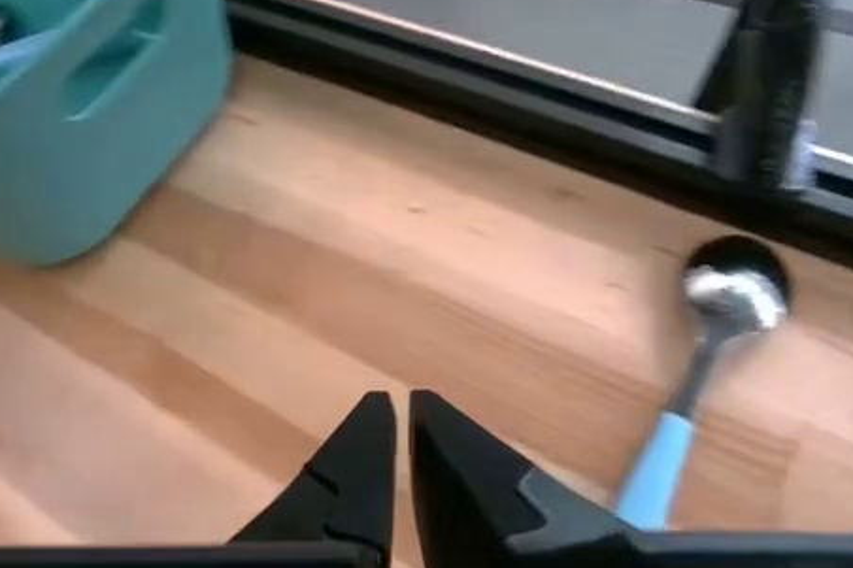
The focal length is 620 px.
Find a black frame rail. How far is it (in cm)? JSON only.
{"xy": [631, 138], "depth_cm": 19.5}
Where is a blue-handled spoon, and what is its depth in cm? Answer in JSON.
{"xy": [736, 280], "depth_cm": 17.7}
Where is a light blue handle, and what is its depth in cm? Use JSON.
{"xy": [648, 491], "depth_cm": 15.5}
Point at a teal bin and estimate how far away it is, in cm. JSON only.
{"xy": [27, 157], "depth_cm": 16.8}
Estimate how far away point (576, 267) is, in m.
0.19
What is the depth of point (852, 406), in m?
0.16
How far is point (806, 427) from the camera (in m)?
0.16
